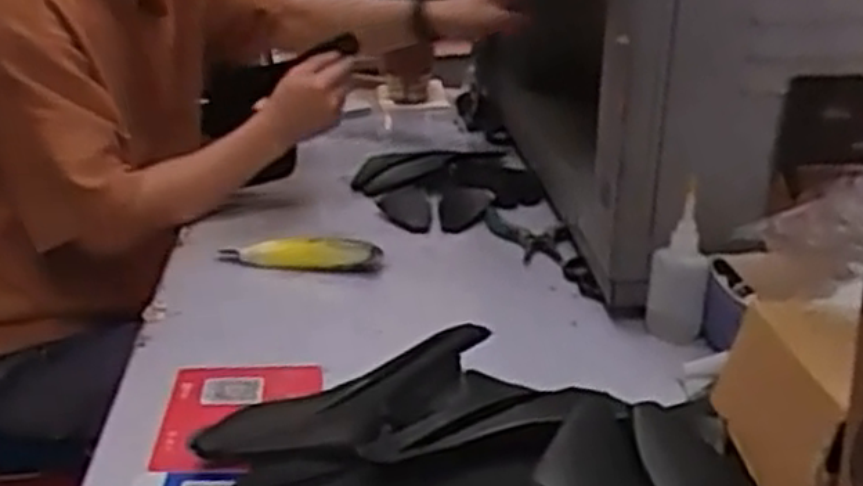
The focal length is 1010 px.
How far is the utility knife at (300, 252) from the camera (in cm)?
102.9
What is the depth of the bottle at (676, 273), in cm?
84.8
